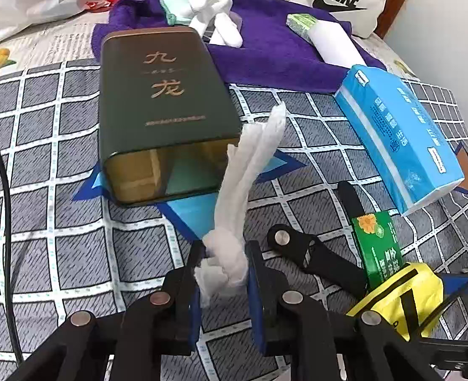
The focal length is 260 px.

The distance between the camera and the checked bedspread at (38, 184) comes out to 14 cm.
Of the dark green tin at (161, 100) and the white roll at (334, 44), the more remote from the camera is the white roll.
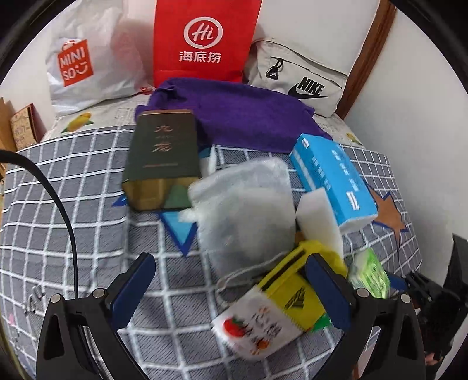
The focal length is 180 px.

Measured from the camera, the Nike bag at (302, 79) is 36 cm away.
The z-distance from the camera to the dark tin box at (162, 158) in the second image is 16 cm.
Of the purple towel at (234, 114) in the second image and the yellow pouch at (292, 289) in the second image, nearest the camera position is the yellow pouch.
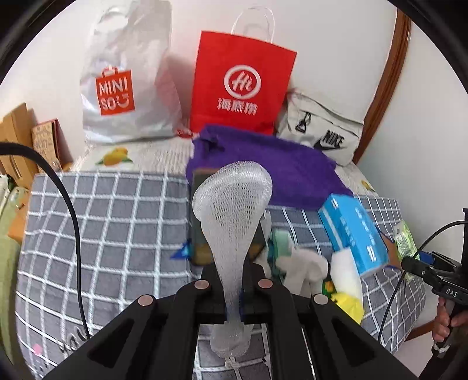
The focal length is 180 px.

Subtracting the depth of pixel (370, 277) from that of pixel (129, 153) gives 9 cm.
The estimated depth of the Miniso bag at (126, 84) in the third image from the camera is 24 cm.
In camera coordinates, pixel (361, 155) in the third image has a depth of 66 cm.
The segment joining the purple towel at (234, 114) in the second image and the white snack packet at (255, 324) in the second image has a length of 35 cm.
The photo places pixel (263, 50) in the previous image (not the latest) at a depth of 33 cm.
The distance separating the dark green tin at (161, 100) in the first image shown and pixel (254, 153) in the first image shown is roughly 6 cm.
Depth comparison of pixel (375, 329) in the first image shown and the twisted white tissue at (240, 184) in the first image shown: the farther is the twisted white tissue at (240, 184) in the first image shown.
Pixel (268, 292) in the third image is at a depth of 7 cm.
